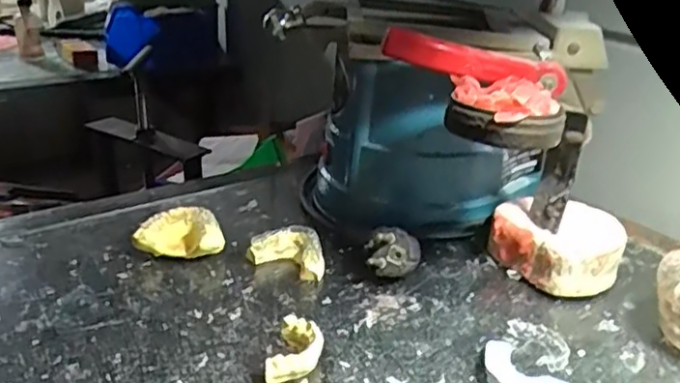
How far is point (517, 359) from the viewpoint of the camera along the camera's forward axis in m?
0.398

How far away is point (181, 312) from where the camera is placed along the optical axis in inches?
16.94

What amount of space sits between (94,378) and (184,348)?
2.14 inches

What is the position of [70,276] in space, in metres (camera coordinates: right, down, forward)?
(-0.191, 0.060, 0.466)

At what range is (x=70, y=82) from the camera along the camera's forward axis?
1039mm

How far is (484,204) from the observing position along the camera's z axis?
0.533 m

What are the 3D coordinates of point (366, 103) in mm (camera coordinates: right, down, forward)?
(21, -69, 517)

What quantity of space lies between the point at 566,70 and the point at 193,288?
31.9 centimetres

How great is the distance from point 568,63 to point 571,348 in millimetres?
212

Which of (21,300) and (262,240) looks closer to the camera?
(21,300)

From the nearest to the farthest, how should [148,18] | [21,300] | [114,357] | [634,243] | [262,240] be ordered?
[114,357] → [21,300] → [262,240] → [634,243] → [148,18]

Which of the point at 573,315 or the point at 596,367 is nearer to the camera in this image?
the point at 596,367

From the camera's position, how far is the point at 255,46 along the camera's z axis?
1.249 meters

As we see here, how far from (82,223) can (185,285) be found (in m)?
0.134

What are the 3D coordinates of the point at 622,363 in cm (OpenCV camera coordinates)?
(17.6, 10.7, 40.9)

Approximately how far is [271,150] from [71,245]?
35.5 centimetres

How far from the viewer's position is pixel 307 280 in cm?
47.2

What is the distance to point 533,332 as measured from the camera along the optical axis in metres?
0.425

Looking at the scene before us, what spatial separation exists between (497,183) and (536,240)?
8.1cm

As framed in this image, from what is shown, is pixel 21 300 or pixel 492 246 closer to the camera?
pixel 21 300

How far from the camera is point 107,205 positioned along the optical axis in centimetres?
57.7

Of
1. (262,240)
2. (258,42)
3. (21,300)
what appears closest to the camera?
(21,300)

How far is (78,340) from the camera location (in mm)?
402
